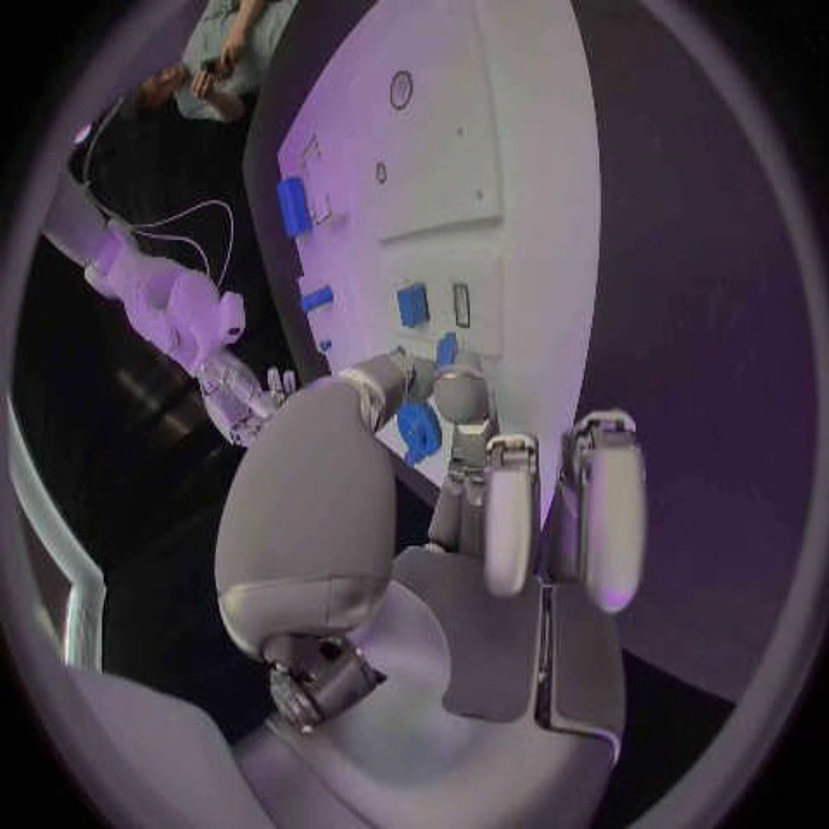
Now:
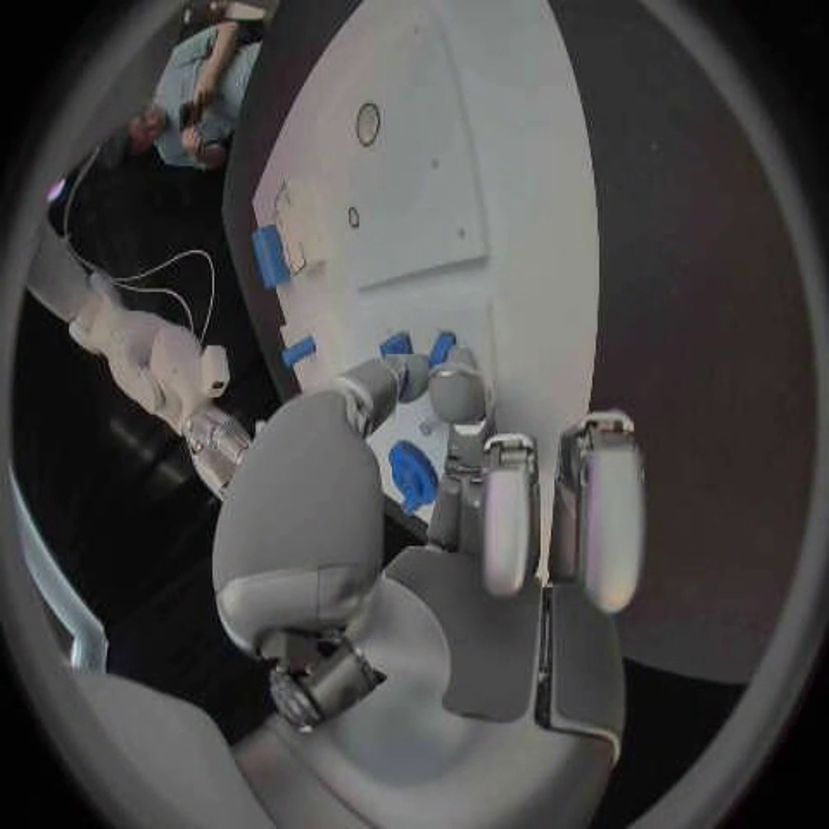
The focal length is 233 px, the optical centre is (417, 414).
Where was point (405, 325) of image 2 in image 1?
[421, 276]
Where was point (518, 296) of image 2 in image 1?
[527, 257]
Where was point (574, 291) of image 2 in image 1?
[577, 257]
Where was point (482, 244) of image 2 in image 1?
[498, 206]
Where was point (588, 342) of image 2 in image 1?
[587, 306]
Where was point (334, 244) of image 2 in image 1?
[359, 197]
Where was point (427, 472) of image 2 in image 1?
[431, 422]
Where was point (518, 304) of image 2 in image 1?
[527, 265]
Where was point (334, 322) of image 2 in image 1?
[353, 272]
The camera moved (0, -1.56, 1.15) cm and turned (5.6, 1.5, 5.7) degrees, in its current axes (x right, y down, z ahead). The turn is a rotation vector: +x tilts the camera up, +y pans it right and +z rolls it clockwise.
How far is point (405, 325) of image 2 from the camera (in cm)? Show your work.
Same point in image 1: (421, 276)
Lens distortion: too large to triangulate
Depth by eye ≈ 15.2 cm
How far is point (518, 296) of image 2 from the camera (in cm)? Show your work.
Same point in image 1: (527, 257)
Lens distortion: too large to triangulate
Depth by eye ≈ 10.2 cm
